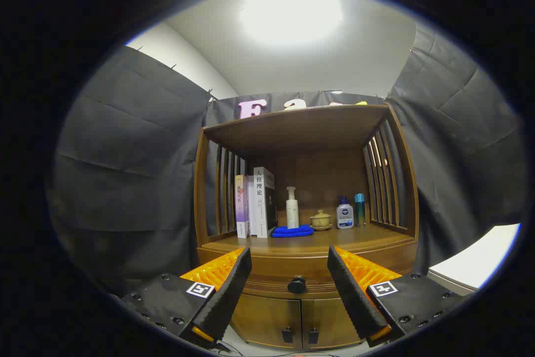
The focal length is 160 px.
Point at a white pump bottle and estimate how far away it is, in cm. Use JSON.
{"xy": [291, 202], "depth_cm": 58.9}
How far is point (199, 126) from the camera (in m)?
1.095
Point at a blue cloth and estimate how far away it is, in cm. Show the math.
Location: (302, 231)
Edges: (273, 232), (312, 229)
Size in pixels = √((312 − 273)² + (232 − 229)²) = 39 px
Real size ≈ 12.9 cm
Depth = focal length × real size ÷ size in pixels = 160 × 12.9 ÷ 39 = 52.9 cm
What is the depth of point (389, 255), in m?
0.270
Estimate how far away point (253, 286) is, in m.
0.307
